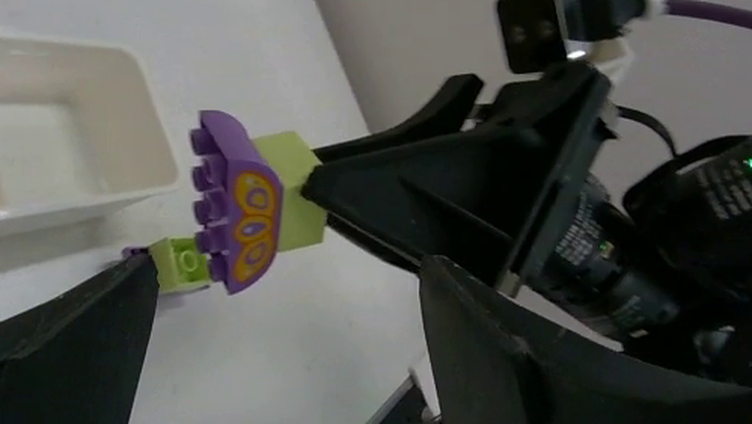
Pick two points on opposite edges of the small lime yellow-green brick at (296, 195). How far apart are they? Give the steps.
Real size ≈ 4.3 cm
Edges: (282, 133), (308, 245)
Apparent size = √((308 - 282)² + (245 - 133)²) = 115 px
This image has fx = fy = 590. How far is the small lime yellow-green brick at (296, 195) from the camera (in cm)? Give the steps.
Depth = focal length × real size / apparent size = 590 × 4.3 / 115 = 22.1 cm
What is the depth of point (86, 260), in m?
0.359
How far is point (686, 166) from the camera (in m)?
0.262
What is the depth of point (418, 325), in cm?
68.6
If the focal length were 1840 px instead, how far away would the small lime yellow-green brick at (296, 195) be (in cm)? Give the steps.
Depth = focal length × real size / apparent size = 1840 × 4.3 / 115 = 68.8 cm
